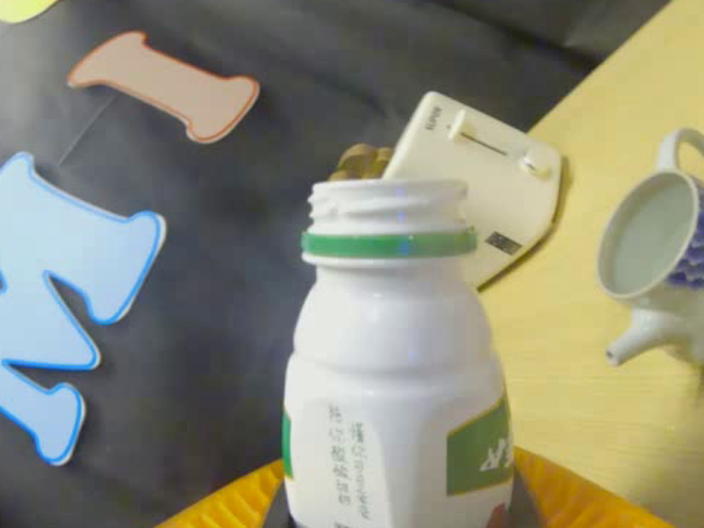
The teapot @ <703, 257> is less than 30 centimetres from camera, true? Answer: Yes.
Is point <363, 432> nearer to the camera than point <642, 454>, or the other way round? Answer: Point <363, 432>.
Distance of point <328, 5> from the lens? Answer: About 67.3 centimetres.
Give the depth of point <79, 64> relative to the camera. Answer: About 63.3 centimetres.
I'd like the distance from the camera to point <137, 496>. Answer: About 44.6 centimetres.
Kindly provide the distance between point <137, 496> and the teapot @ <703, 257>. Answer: About 58.9 centimetres.
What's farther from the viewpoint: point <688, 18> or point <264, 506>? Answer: Point <688, 18>.
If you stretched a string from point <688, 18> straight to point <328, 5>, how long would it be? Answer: About 58.5 centimetres.
